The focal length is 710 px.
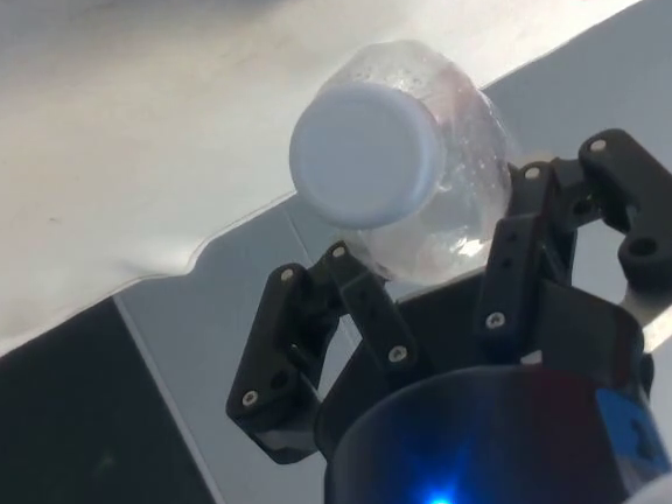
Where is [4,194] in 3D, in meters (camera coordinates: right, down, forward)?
(-0.142, -0.025, 0.310)

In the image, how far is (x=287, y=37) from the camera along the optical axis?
0.962 feet

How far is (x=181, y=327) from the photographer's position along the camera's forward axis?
4.356ft

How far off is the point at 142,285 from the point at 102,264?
0.784 m

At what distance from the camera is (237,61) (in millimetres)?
291

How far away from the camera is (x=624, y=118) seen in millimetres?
1025

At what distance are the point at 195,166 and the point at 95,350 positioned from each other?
93.7 centimetres

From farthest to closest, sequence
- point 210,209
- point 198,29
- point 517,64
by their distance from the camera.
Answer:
point 517,64 → point 210,209 → point 198,29

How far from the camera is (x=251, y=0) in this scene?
0.799 feet

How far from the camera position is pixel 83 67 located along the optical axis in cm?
23.1

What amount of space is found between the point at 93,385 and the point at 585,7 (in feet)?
3.314

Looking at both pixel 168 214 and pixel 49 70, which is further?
pixel 168 214

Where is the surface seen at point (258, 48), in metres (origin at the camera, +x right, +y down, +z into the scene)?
(-0.031, -0.082, 0.289)

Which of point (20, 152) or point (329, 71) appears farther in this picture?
point (329, 71)

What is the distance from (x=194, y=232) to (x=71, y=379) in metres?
0.682

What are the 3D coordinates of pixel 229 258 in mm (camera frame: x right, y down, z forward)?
(-192, 12, 1281)

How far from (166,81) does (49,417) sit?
1.012 meters

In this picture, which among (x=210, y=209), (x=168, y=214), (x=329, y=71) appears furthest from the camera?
(x=210, y=209)

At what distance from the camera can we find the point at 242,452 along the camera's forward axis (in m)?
1.323

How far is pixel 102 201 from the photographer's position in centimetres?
39.4

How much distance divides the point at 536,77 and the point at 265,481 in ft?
2.781

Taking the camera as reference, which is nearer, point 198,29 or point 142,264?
point 198,29

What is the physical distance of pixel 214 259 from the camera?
1290 mm
